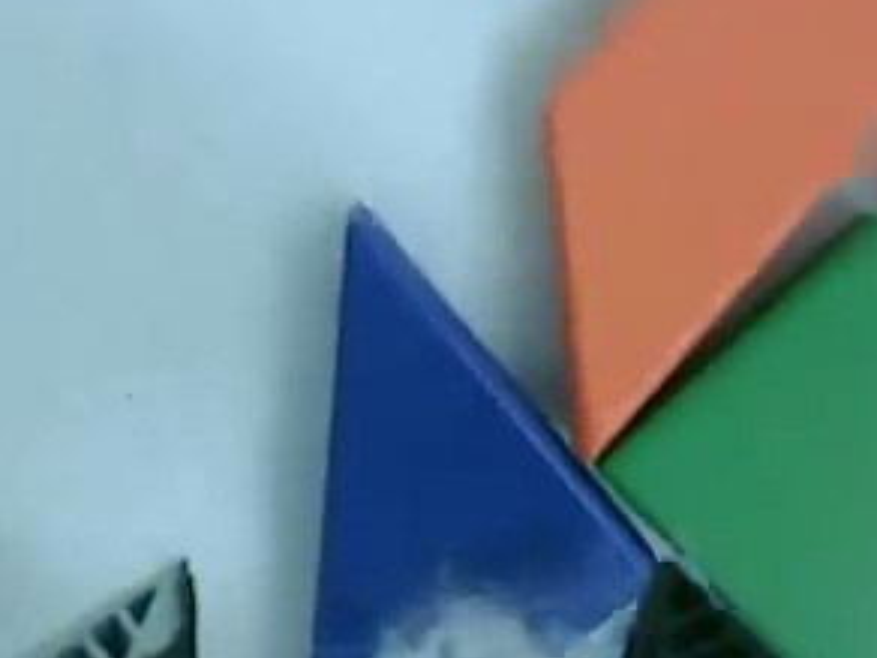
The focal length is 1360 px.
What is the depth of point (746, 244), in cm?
12.6
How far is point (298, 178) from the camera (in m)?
0.13
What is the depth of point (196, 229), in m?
0.14
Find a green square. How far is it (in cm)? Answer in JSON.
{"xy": [866, 467], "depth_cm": 13.0}
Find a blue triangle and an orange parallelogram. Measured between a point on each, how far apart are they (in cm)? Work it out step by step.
Blue triangle: pixel (452, 488), depth ≈ 13.7 cm
Orange parallelogram: pixel (734, 91), depth ≈ 12.4 cm
Gap across the image ≈ 4.4 cm
Depth gap = 13.7 - 12.4 = 1.3 cm
Straight-line distance = √(gap across the image² + depth gap²) = √(4.4² + 1.3²) = 4.6 cm
